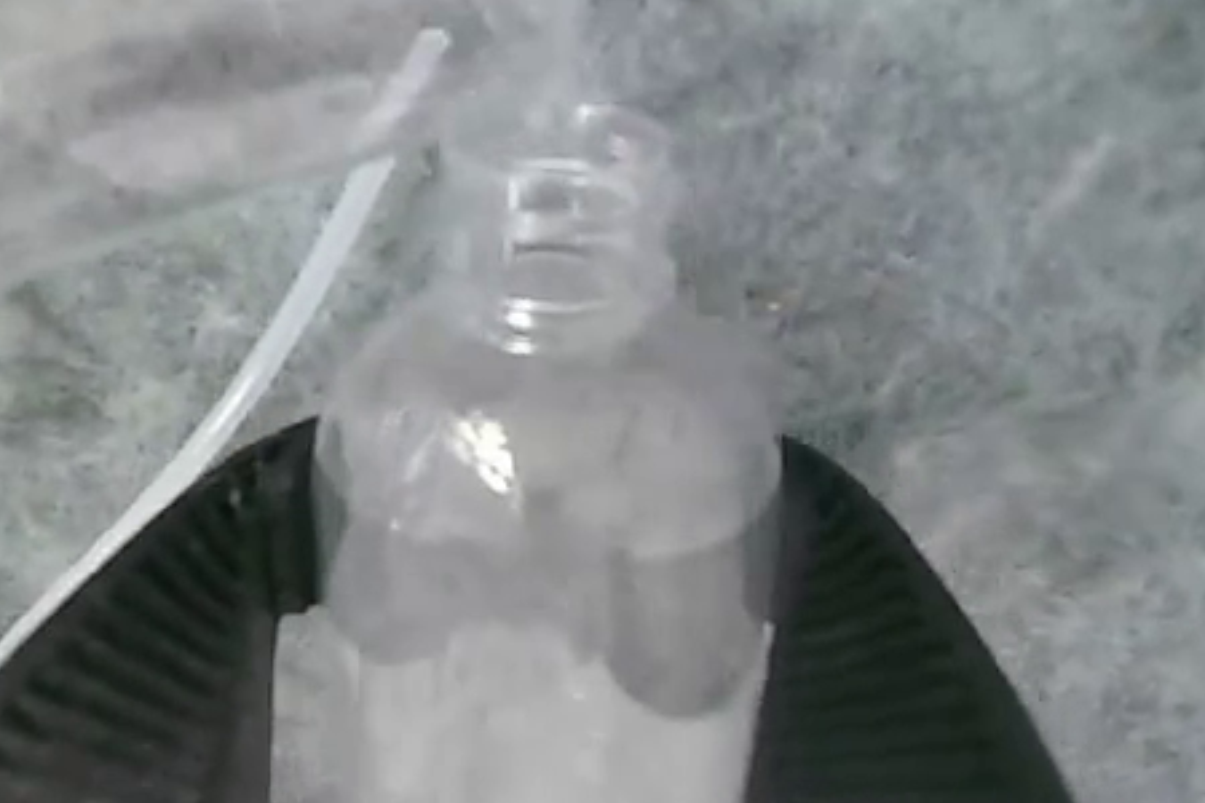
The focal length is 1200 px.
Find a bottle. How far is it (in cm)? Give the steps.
Pixel: (550, 453)
Edges: (319, 509), (772, 509)
Size in the image = 772 - 319 = 453 px
Physical size ≈ 4.5 cm
Depth = focal length * physical size / size in the image = 1200 * 4.5 / 453 = 11.9 cm
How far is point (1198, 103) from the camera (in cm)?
11.9
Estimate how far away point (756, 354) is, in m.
0.13
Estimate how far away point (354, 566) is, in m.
0.12
